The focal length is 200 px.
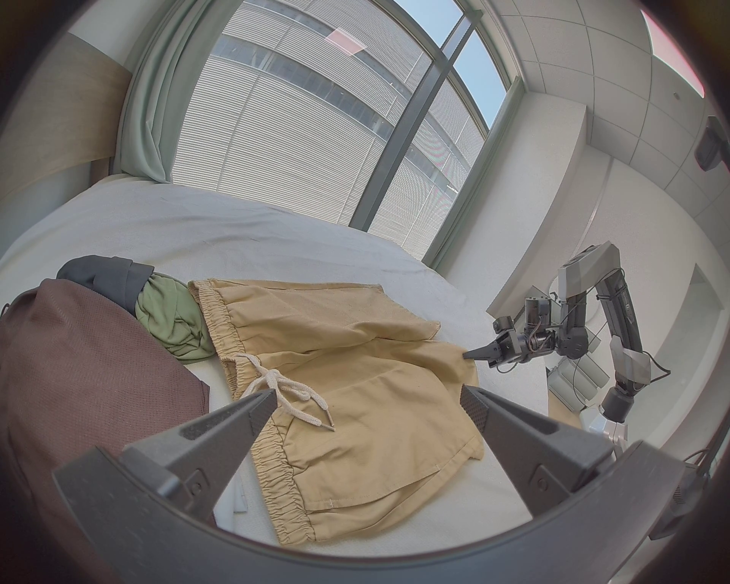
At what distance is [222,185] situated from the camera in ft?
2.775

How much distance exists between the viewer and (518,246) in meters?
1.556

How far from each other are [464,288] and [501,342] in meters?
1.786

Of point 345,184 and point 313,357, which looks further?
point 345,184

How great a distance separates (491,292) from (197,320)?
215.0 centimetres

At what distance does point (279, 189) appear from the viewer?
1.055 m

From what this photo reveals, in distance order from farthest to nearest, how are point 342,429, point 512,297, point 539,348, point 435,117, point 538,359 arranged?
point 512,297
point 435,117
point 538,359
point 539,348
point 342,429

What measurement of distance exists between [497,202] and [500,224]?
0.237 metres

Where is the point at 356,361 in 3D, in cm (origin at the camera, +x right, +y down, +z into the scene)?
(-1.3, 10.1, 28.2)

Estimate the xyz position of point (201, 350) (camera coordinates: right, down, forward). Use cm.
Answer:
(-18.7, 6.6, 18.0)

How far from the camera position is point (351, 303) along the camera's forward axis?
1.280ft

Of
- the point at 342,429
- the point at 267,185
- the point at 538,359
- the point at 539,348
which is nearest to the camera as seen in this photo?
the point at 342,429

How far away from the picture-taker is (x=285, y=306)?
23.9cm

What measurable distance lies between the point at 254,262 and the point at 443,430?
18.74 inches

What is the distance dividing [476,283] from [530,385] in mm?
1541

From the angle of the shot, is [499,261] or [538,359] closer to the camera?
[538,359]

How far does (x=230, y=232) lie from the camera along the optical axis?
18.10 inches

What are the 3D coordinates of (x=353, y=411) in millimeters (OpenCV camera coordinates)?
(-15, 144, 217)

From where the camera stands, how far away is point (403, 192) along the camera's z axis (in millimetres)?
1507

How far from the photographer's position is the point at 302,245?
630 millimetres

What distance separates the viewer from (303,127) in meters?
0.894

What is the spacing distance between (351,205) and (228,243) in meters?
1.169

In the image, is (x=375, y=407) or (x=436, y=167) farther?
(x=436, y=167)
